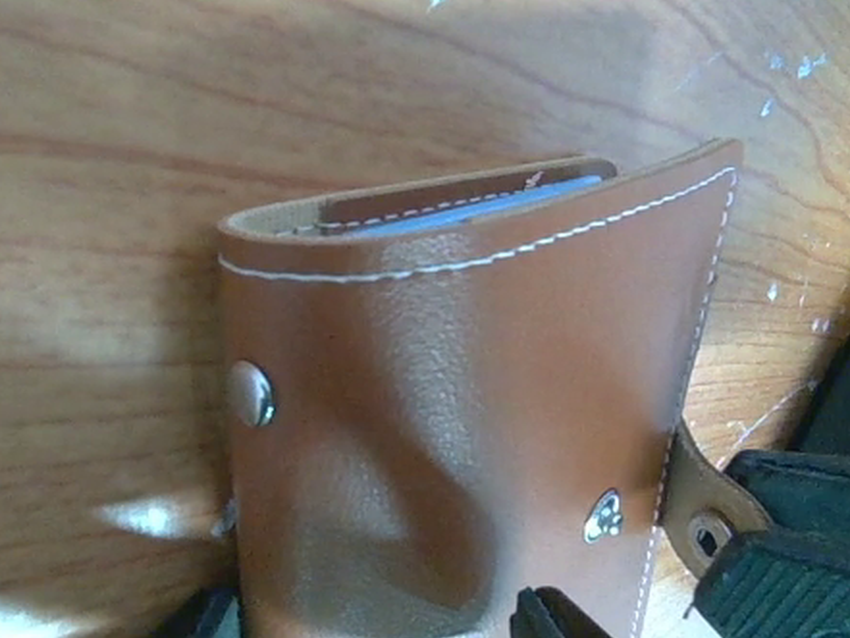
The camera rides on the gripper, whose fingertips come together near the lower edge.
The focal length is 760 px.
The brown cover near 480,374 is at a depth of 3.1 inches.
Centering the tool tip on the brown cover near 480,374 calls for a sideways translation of 0.4 inches to the right.
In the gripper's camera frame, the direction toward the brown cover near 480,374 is up.
